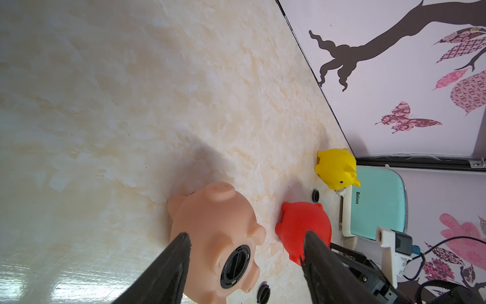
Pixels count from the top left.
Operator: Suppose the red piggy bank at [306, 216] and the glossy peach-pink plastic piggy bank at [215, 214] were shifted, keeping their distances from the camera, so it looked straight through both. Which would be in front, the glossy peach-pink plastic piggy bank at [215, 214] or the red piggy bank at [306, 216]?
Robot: the glossy peach-pink plastic piggy bank
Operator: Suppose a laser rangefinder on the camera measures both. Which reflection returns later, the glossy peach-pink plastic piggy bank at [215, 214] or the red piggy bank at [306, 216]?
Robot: the red piggy bank
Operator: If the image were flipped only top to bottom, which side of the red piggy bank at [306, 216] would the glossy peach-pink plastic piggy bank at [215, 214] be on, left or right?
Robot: left
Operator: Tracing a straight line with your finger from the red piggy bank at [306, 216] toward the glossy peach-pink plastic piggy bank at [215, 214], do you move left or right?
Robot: left
